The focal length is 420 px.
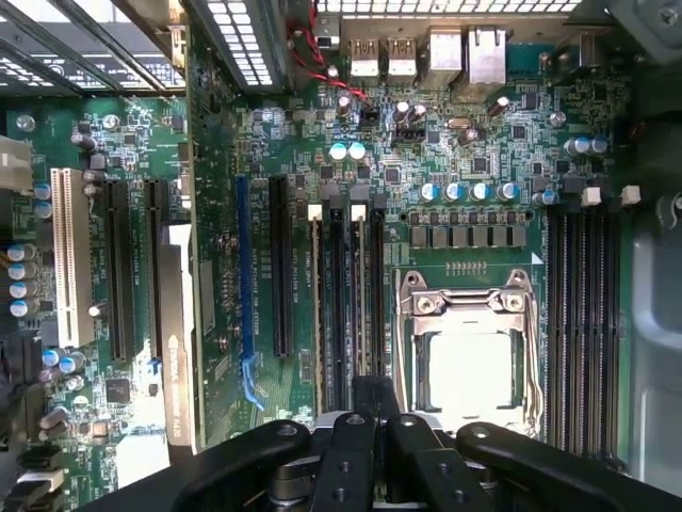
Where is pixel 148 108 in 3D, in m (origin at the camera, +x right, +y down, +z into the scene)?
(-0.097, -0.077, 0.210)

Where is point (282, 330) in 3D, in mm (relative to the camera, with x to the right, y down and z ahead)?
(-29, 35, 215)

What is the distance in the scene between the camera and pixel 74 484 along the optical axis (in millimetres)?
216

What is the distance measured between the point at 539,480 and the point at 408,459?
0.088 ft

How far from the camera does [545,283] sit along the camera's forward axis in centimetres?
22.1

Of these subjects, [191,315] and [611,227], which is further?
[611,227]

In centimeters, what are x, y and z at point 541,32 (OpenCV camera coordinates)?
(9.3, -10.5, 19.0)

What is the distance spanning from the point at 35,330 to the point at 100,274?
1.67 inches

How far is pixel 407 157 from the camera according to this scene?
215 millimetres

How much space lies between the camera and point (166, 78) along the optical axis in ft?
0.685

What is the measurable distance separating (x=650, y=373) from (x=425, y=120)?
176 millimetres

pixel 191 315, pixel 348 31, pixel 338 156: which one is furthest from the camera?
pixel 338 156

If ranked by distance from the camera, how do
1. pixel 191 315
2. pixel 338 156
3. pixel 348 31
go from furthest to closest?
1. pixel 338 156
2. pixel 348 31
3. pixel 191 315

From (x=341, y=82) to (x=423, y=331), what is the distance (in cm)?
13.2

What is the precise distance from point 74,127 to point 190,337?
0.139 meters

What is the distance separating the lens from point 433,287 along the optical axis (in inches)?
8.57

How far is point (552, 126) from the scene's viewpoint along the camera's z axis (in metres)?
0.218

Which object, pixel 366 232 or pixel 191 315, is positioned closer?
pixel 191 315

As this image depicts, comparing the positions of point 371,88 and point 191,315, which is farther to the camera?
point 371,88

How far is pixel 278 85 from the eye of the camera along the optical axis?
200 millimetres

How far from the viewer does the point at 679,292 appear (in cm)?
19.9

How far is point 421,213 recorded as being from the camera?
217 mm

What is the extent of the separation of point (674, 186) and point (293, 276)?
0.188 metres
